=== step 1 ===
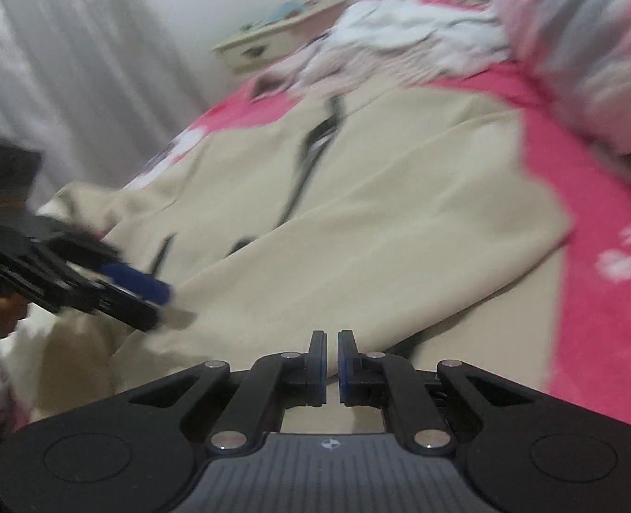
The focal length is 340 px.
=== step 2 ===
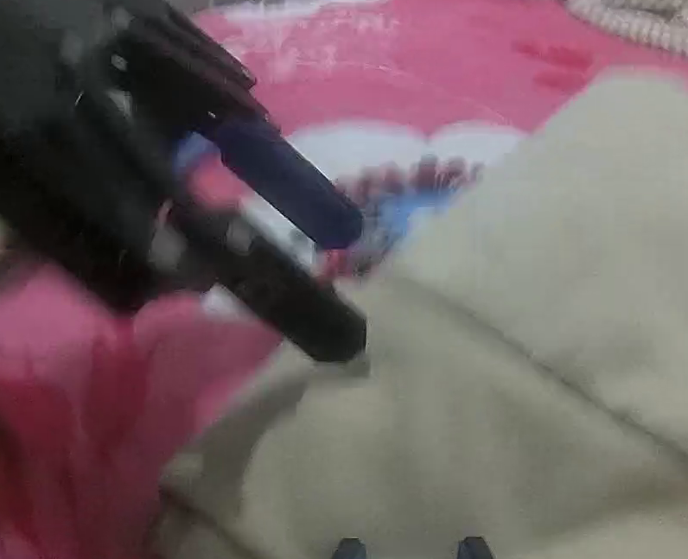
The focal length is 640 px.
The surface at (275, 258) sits 16.4 cm from the camera.
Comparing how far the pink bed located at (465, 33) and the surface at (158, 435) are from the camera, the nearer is the surface at (158, 435).
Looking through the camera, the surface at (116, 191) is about 13.5 cm away.
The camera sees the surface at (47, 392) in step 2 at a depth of 25.9 cm.
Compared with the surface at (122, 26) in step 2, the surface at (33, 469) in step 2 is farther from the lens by 3.0 cm.
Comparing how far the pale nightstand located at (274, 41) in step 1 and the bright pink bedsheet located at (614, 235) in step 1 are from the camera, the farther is the pale nightstand.
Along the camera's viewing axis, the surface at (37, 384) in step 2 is 26.4 cm out.
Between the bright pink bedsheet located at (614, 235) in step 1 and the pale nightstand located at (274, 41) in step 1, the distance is 134.0 cm.
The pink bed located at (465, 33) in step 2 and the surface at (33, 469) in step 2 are 53.4 cm apart.
